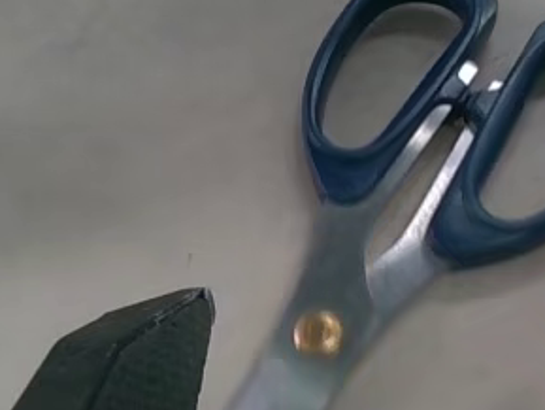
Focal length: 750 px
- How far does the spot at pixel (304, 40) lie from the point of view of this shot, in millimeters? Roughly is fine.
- 185 mm
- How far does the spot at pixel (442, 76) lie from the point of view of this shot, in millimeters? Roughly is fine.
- 169 mm
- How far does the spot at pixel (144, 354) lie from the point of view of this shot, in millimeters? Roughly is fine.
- 80 mm
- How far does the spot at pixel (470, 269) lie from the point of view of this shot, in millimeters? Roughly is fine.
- 145 mm
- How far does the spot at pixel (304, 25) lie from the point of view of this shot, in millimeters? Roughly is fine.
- 188 mm
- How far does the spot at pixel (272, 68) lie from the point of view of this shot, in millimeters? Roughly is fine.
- 181 mm
